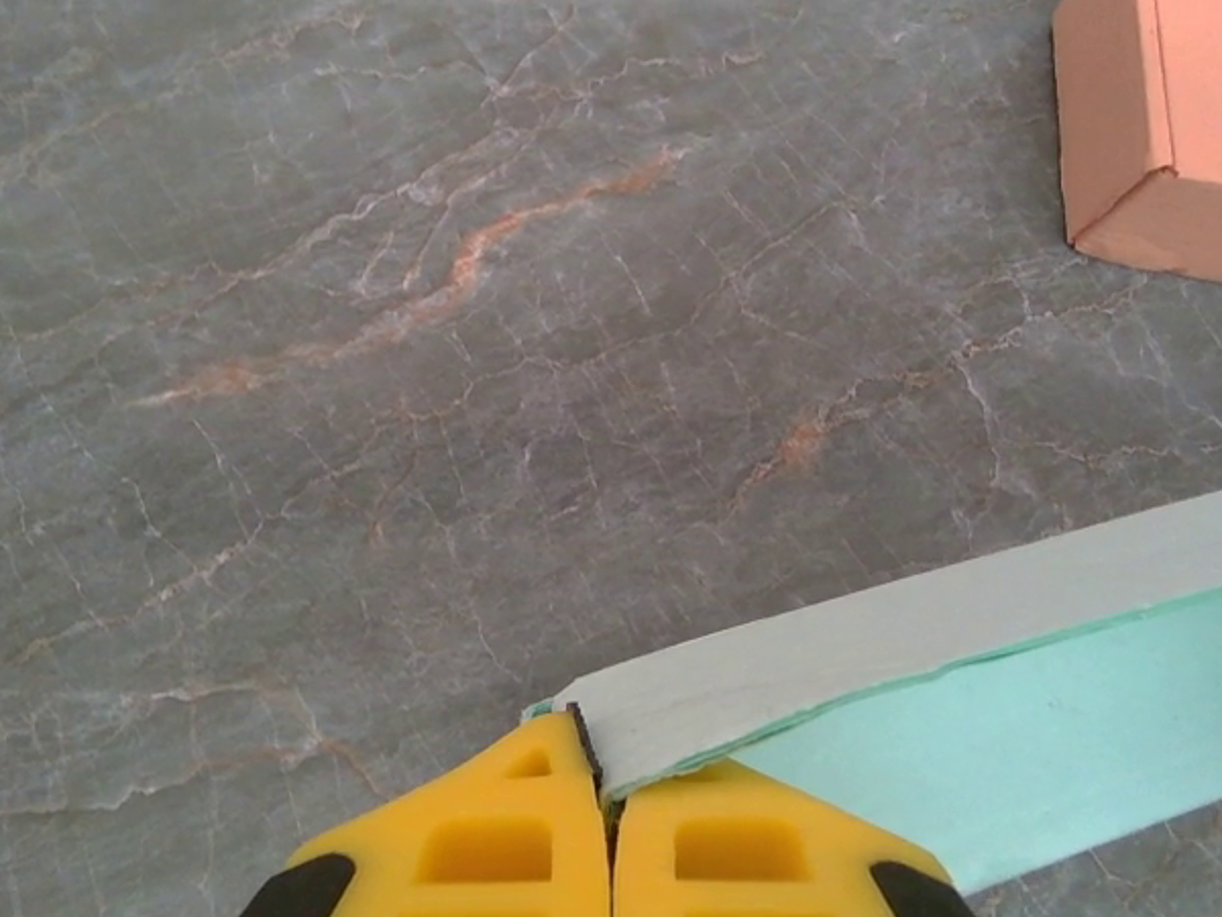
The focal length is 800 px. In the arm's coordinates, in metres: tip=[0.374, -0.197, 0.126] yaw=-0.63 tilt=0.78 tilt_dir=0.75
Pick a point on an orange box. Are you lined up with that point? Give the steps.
Orange box: at (1155, 62)
Where the gripper would land if lowered vertically: (534, 753)
Gap right in the image ≈ 0.185 m
Gap up in the image ≈ 0.199 m
Image right, in the arm's axes = (cos(yaw), sin(yaw)) = (cos(-0.63), sin(-0.63)) = (0.808, -0.589)
Image up, in the arm's axes = (-sin(yaw), cos(yaw)) = (0.589, 0.808)
Move = gap right · image right + gap up · image up = 0.185 · (0.808, -0.589) + 0.199 · (0.589, 0.808) = (0.267, 0.052) m
New position = tip + move = (0.374, -0.197) + (0.267, 0.052) = (0.641, -0.145) m
Distance to move = √(0.267² + 0.052²) = 0.272 m
Lined up (within 0.02 m)? 0.272 ≥ 0.02, so no
